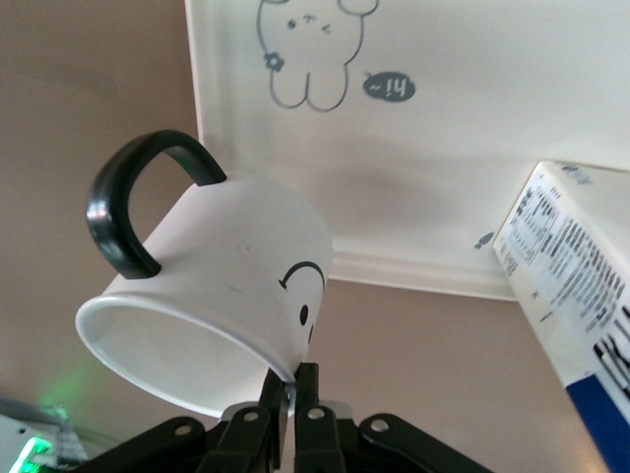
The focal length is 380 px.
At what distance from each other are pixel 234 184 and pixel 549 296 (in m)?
0.179

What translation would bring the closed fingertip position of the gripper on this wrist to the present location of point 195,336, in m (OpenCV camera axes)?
(-0.053, -0.013, 0.033)

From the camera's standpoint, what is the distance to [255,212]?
0.160 meters

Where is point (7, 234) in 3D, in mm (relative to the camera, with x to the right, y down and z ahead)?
(-246, -5, 299)

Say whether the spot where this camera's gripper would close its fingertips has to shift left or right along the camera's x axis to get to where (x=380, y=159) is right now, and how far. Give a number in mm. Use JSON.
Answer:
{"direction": "right", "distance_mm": 49}

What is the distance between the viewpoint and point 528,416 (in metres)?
0.427

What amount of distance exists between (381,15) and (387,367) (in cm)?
31.1

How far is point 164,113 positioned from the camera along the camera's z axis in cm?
22.7

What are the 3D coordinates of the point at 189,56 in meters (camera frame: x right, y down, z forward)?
(-0.070, -0.100, 0.205)

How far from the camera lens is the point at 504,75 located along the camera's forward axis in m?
0.201

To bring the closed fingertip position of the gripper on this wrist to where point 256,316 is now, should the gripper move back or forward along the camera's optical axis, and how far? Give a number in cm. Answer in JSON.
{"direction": "back", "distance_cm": 3.2}

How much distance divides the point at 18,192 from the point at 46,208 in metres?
0.020

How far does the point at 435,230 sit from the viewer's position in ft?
0.886

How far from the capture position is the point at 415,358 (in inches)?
14.57

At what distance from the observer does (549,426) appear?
438mm

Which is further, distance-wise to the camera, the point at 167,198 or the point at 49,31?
the point at 167,198

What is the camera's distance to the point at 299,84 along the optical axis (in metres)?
0.211

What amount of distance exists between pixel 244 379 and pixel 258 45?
173 mm

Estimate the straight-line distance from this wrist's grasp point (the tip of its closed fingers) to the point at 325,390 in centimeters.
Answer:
27.6

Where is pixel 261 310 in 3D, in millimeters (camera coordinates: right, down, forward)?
(-20, 25, 135)

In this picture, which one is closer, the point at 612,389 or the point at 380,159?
the point at 612,389

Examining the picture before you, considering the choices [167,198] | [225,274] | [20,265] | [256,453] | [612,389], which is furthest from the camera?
[20,265]

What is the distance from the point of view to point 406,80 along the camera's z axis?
20.6 cm

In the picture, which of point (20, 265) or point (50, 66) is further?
point (20, 265)

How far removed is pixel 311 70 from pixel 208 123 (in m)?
0.069

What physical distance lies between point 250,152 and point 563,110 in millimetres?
182

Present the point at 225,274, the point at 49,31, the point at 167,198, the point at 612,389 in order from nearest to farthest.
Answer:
the point at 225,274, the point at 612,389, the point at 49,31, the point at 167,198
